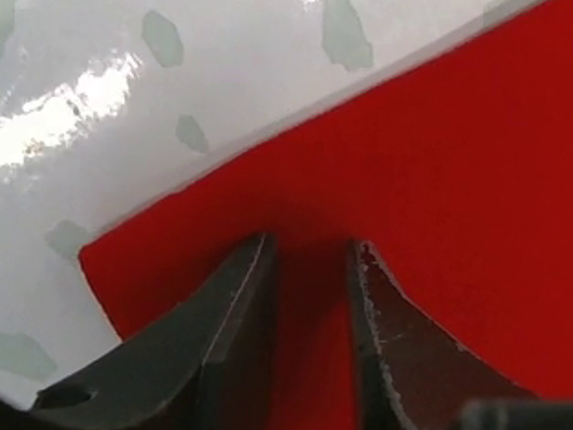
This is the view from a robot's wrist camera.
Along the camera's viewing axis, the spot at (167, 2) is 14.0 cm out.
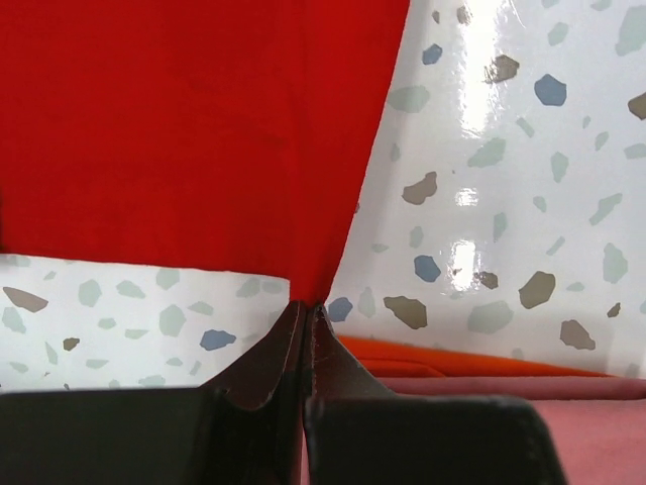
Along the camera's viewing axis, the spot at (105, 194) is 20.8 cm out.
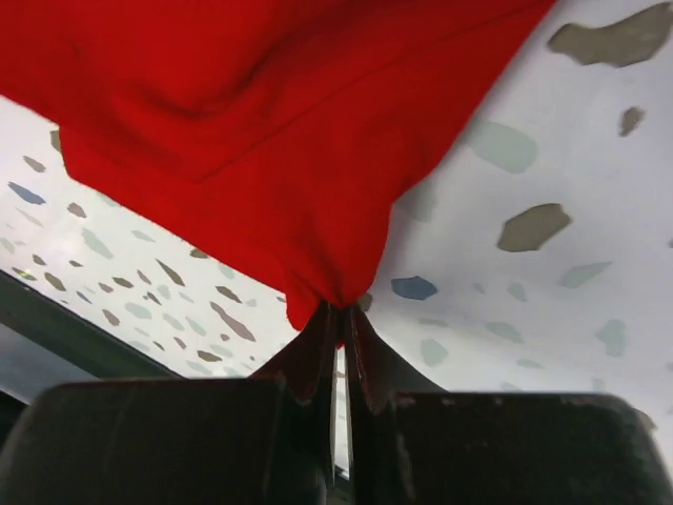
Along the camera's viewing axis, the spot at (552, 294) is 12.2 cm out.
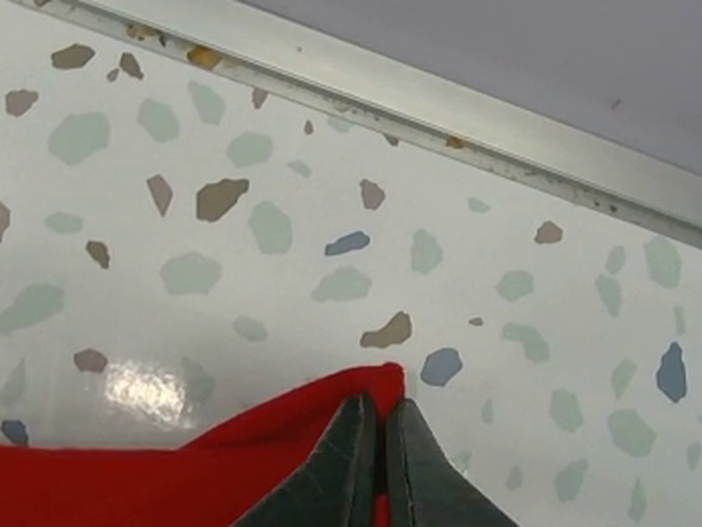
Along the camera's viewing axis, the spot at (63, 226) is 26.5 cm out.
